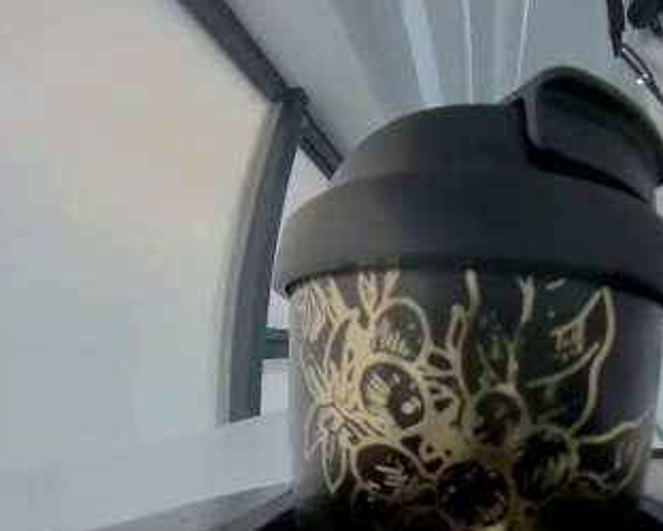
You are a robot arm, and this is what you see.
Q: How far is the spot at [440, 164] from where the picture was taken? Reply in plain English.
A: Approximately 6.7 centimeters.
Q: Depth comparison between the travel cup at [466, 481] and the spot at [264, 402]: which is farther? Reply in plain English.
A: The spot at [264, 402].
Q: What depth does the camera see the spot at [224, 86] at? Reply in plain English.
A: Maybe 103.1 centimeters.
